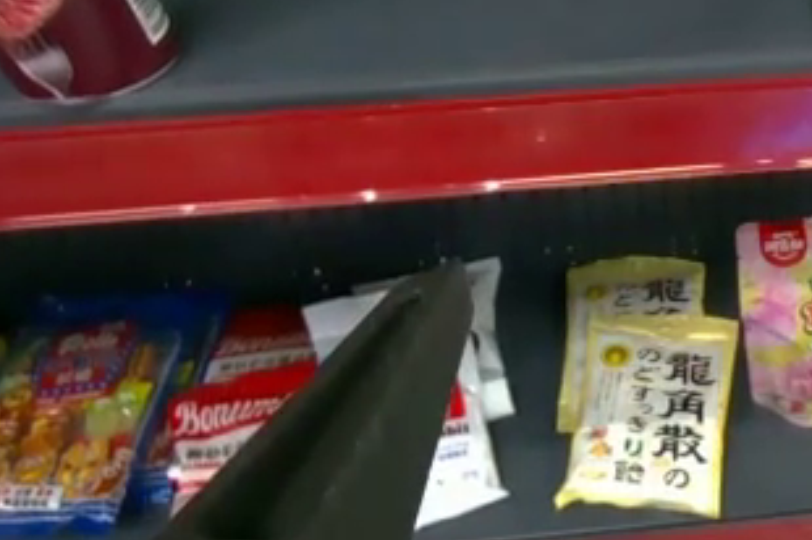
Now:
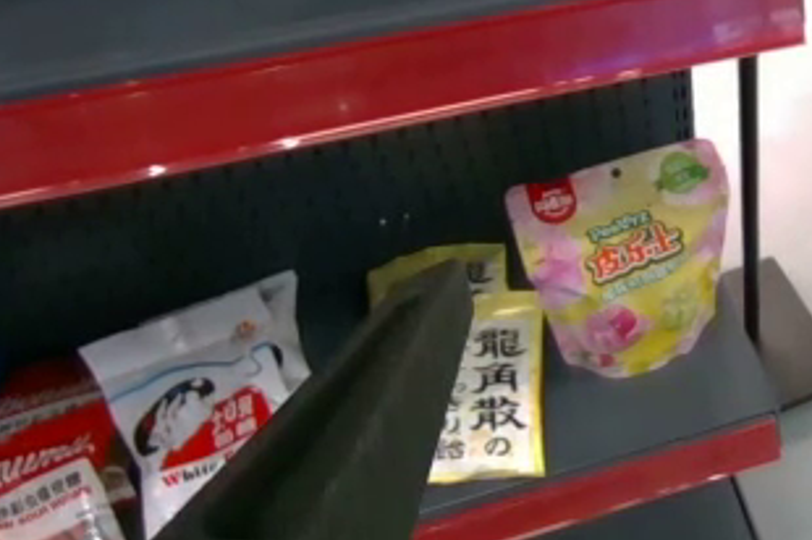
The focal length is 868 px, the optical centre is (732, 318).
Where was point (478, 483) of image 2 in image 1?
[651, 512]
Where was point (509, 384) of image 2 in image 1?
[695, 414]
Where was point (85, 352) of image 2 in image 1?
[307, 311]
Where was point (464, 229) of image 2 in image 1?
[668, 242]
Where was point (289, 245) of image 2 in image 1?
[501, 232]
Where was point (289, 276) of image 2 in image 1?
[494, 263]
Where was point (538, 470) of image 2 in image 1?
[713, 510]
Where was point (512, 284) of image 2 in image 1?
[708, 309]
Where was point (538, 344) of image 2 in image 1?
[728, 377]
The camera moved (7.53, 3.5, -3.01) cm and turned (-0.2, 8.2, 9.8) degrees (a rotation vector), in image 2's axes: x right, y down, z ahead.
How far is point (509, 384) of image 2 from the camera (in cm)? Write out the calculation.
Same point in image 1: (695, 414)
Lens distortion: small
With the camera's turn undone = (695, 414) rotated by (0.2, -8.2, -9.8) degrees = (587, 428)
Shift in x = 587 - 509 = 78 px
Pixels from centre = 587 - 732 = -145 px
Depth = (focal length * move right - pixels from centre * move ahead) / shift = (868 * 7.53 - (-145) * (-3.01)) / 78 = (6536.04 - 436.45) / 78 = 6099.59 / 78 = 78.2 cm
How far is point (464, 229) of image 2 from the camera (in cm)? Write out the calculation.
Same point in image 1: (668, 242)
Lens distortion: small
With the camera's turn undone = (668, 242) rotated by (0.2, -8.2, -9.8) degrees = (529, 260)
Shift in x = 529 - 464 = 65 px
Pixels from centre = 529 - 732 = -203 px
Depth = (focal length * move right - pixels from centre * move ahead) / shift = (868 * 7.53 - (-203) * (-3.01)) / 65 = (6536.04 - 611.03) / 65 = 5925.01 / 65 = 91.2 cm
